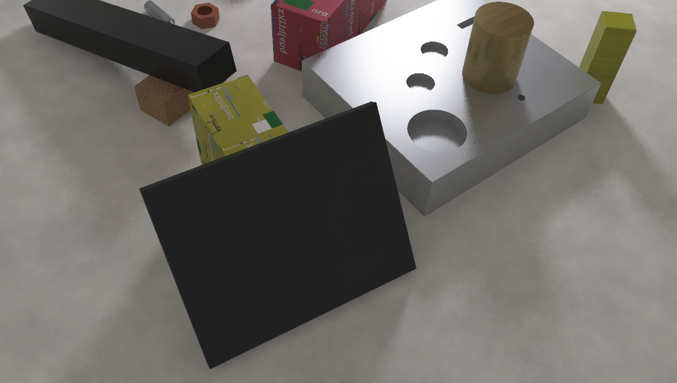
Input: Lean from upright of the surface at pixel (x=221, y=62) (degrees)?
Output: 10°
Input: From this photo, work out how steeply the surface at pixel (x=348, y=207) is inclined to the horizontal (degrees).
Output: 56°
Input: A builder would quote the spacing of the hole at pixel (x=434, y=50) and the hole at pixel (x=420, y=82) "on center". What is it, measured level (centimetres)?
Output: 4.9 centimeters
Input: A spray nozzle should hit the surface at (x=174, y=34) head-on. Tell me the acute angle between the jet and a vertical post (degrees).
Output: 10°
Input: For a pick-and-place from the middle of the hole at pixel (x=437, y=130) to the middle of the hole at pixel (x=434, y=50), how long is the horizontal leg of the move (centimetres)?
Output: 10.6 centimeters
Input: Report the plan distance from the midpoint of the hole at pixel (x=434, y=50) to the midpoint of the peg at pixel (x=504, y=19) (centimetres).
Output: 5.8 centimeters
